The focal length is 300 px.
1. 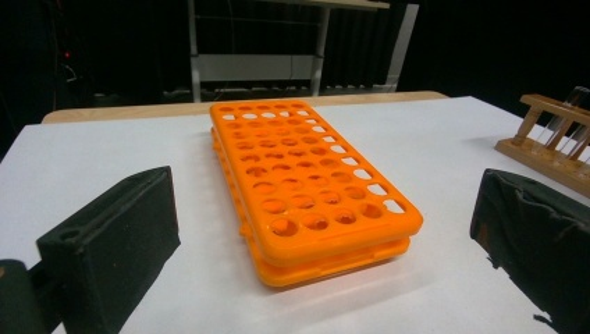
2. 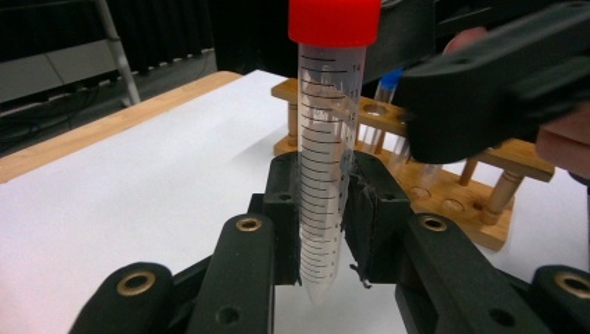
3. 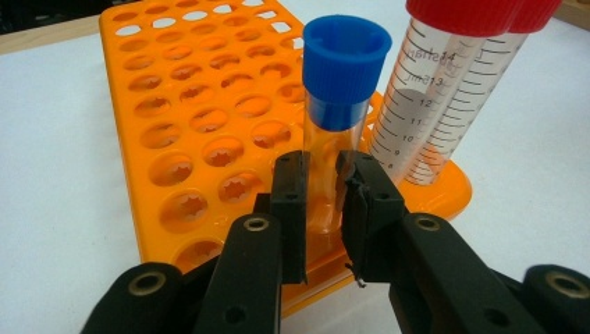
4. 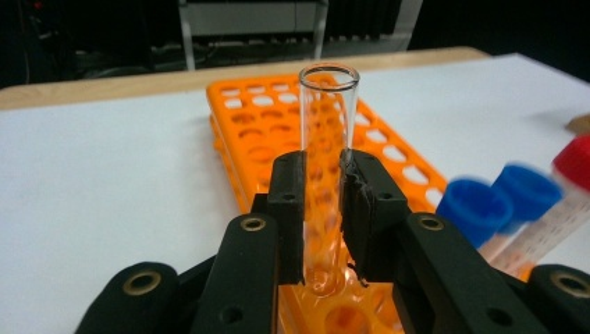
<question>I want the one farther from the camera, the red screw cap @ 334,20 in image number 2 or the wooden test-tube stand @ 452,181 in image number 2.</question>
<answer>The wooden test-tube stand.</answer>
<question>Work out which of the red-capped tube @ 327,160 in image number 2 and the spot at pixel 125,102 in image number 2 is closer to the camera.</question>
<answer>The red-capped tube @ 327,160 in image number 2.</answer>
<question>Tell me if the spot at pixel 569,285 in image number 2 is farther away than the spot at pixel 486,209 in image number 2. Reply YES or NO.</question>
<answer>NO.</answer>
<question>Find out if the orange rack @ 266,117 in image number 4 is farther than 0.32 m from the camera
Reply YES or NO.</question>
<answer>NO.</answer>
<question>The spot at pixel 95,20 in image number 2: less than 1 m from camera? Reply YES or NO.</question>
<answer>NO.</answer>
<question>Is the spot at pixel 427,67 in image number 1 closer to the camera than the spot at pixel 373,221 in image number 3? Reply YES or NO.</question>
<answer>NO.</answer>
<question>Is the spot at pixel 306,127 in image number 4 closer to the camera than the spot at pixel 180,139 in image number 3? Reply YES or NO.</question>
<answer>YES.</answer>
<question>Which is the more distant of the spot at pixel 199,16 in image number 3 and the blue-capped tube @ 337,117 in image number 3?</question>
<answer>The spot at pixel 199,16 in image number 3.</answer>
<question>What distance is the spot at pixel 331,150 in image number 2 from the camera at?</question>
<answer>Approx. 0.075 m.</answer>
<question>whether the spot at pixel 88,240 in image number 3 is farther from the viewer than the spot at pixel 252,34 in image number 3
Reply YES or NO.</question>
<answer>NO.</answer>
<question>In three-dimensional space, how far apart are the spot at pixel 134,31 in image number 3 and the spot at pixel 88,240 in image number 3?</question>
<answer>Approx. 0.141 m.</answer>
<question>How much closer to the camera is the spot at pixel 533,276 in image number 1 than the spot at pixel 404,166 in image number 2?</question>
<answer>0.253 m.</answer>
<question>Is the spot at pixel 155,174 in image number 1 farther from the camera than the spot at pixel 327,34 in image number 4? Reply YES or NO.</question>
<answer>NO.</answer>
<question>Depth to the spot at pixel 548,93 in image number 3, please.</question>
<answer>Approx. 0.231 m.</answer>
